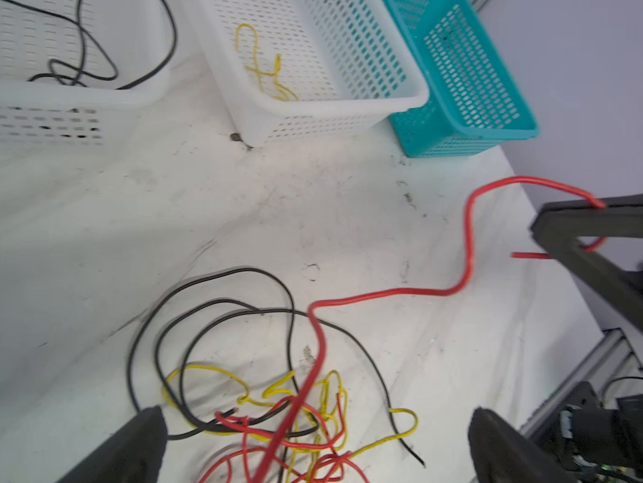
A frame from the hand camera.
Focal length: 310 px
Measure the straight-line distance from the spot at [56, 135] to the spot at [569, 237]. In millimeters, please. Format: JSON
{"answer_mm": 352}
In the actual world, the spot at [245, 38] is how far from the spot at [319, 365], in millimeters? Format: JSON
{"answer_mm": 408}
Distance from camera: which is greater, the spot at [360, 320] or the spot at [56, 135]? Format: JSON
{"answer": "spot at [360, 320]"}
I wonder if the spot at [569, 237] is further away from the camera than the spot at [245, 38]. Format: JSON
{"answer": false}
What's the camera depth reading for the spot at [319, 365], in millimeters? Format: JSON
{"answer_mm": 299}
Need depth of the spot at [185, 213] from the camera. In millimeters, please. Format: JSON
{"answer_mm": 310}
